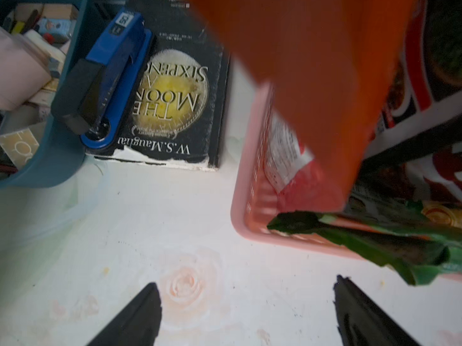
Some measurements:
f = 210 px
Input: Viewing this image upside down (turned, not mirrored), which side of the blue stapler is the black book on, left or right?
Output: Left.
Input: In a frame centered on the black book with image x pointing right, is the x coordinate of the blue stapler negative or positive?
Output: Negative.
